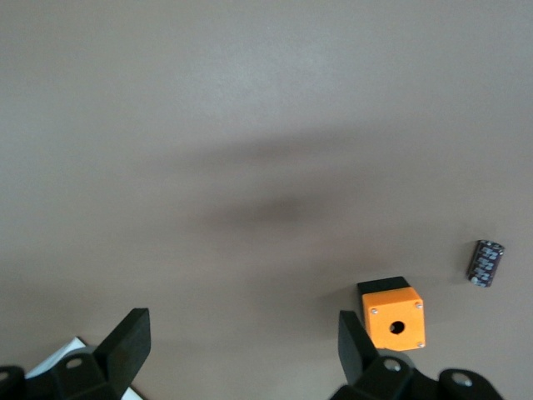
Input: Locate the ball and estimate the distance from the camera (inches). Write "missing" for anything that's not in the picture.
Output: missing
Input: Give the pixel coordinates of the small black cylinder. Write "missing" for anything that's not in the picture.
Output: [485, 262]
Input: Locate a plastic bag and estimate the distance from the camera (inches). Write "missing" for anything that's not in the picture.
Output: missing
